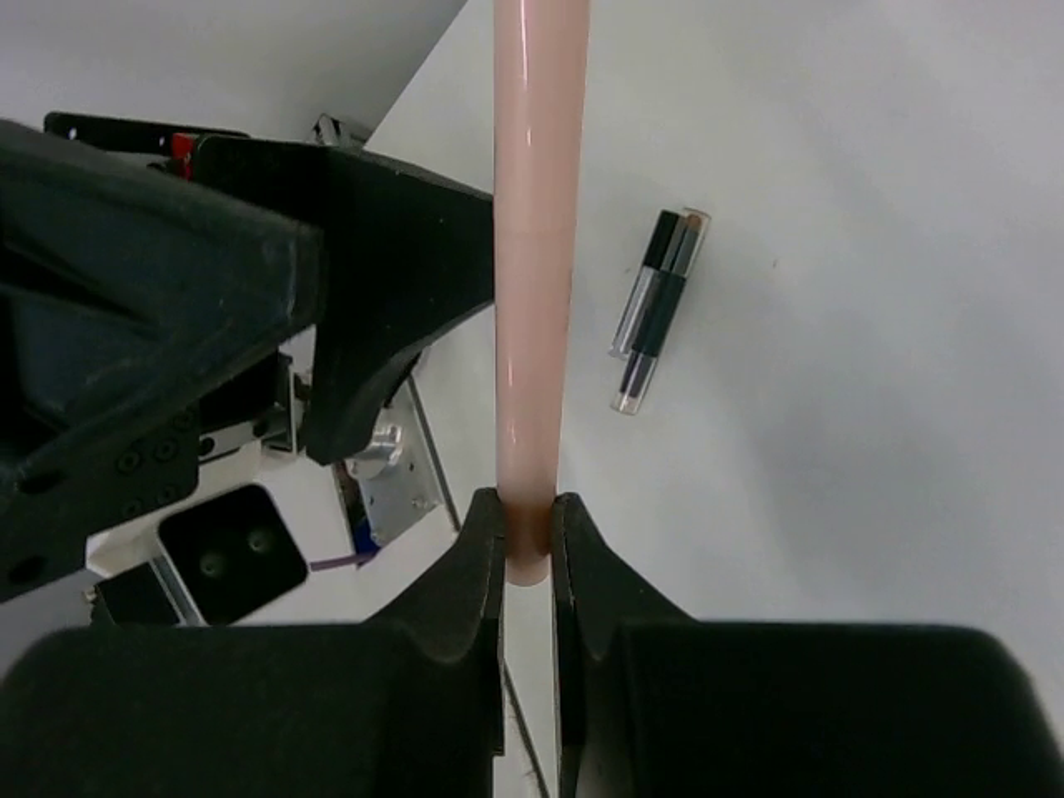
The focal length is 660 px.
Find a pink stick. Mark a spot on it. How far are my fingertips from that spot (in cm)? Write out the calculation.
Where the fingertips would meet: at (531, 502), depth ≈ 14.9 cm
Pink stick: at (541, 34), depth ≈ 8.4 cm
Ahead = object depth - fingertip depth = 8.4 - 14.9 = -6.5 cm
Right of the fingertips ≈ 0.2 cm
Down from the fingertips ≈ -7.0 cm
Straight-line distance = √(ahead² + right² + down²) = √((-6.5)² + 0.2² + (-7.0)²) = 9.6 cm
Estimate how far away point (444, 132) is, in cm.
53.7
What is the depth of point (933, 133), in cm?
29.6
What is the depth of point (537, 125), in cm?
9.1
